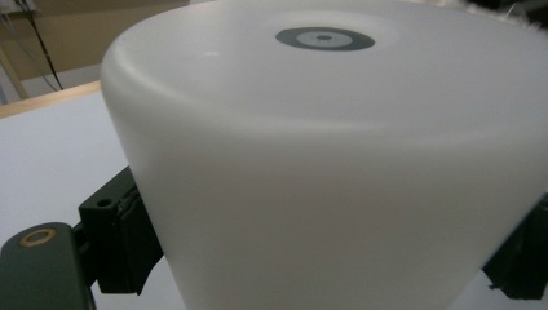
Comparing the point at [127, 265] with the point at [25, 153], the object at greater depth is the point at [25, 153].
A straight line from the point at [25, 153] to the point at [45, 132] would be 3.5 cm long.
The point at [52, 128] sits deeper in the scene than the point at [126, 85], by 23.6 cm.
